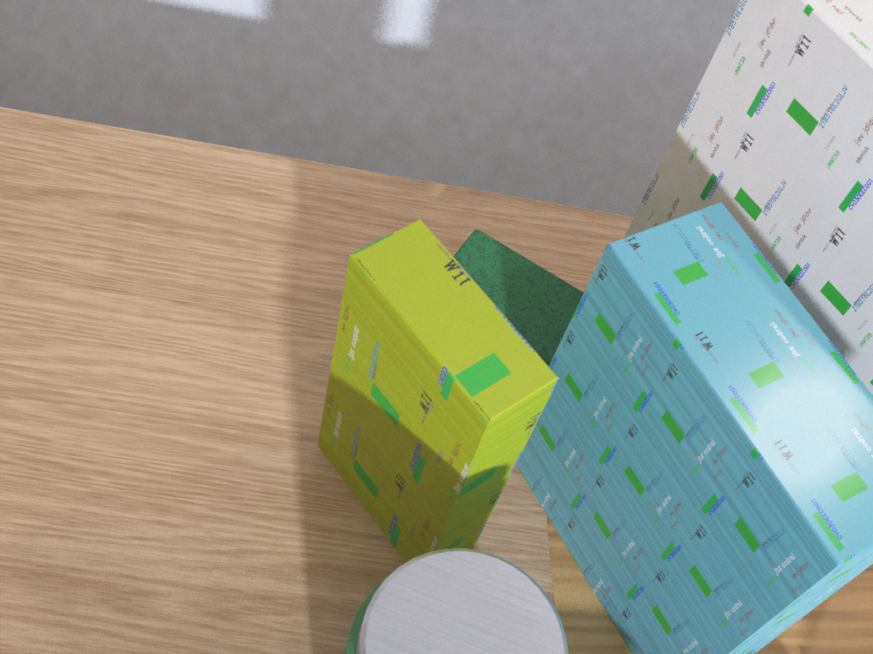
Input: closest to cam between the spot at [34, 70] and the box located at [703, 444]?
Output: The box located at [703, 444]
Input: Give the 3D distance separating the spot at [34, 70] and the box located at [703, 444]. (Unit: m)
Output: 0.81 m
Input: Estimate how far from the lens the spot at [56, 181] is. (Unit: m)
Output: 0.71 m
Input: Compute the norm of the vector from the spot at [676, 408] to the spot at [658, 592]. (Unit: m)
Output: 0.12 m
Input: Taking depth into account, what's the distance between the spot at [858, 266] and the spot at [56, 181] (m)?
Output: 0.47 m
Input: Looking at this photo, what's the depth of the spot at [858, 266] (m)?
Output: 0.51 m
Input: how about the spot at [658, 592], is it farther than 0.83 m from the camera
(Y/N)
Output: N
